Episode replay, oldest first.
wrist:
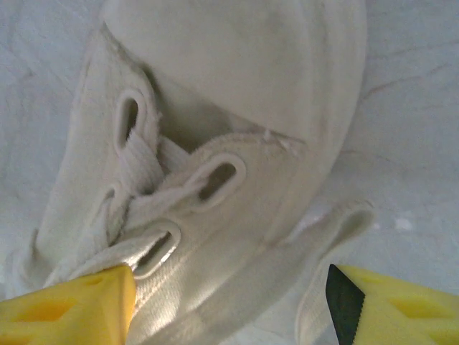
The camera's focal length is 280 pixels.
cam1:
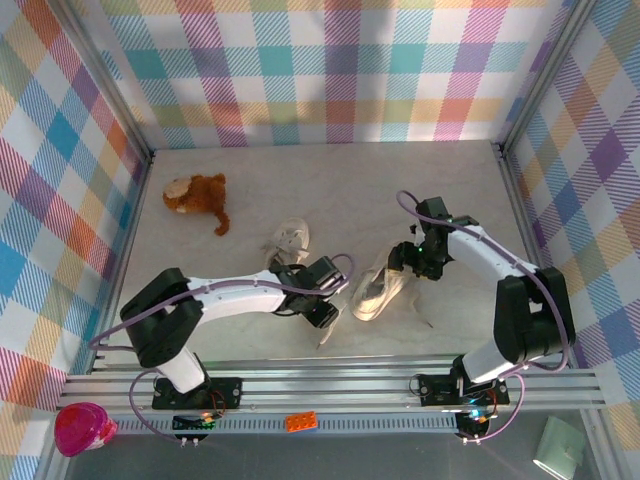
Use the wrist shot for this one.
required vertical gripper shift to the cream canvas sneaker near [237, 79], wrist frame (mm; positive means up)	+56
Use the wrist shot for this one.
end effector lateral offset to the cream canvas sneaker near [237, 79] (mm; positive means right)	+3
